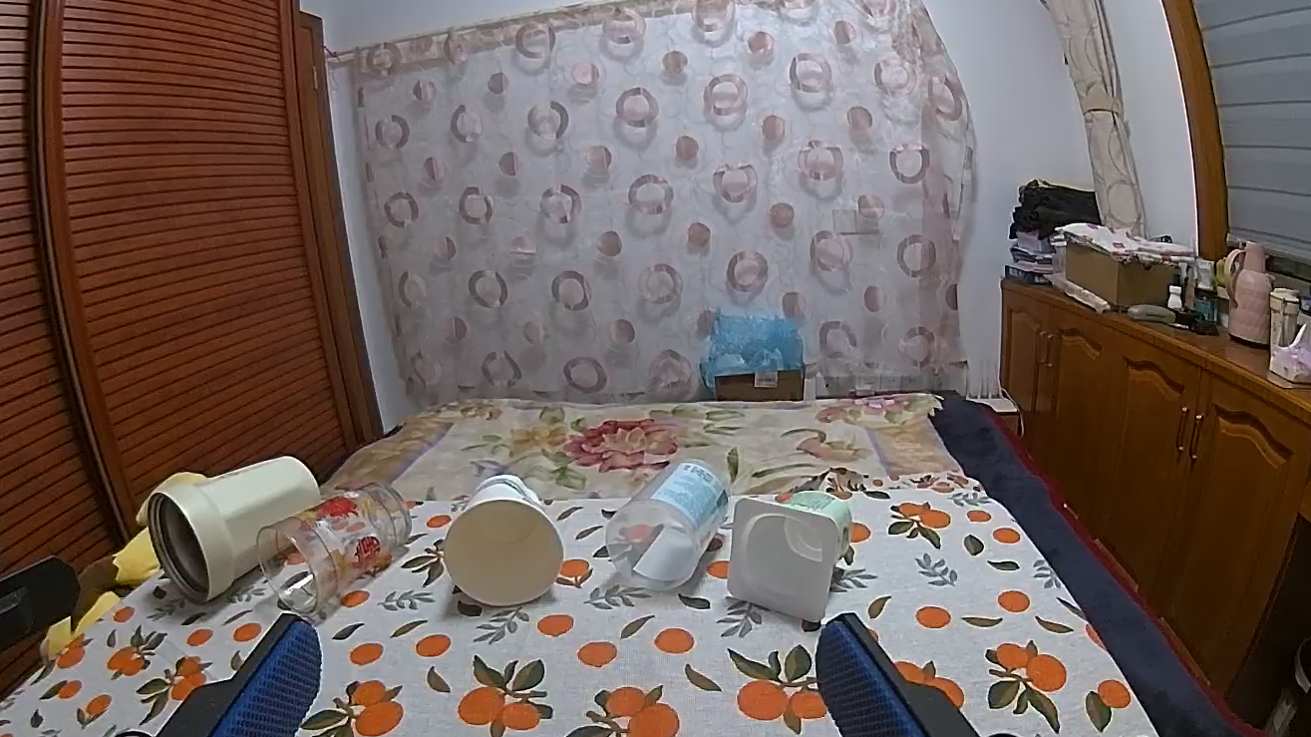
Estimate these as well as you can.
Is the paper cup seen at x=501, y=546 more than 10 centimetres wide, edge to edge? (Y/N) N
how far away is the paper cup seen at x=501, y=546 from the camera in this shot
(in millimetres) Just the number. 362
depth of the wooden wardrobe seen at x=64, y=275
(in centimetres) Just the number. 69.1
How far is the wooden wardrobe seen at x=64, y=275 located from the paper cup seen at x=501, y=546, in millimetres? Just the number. 883
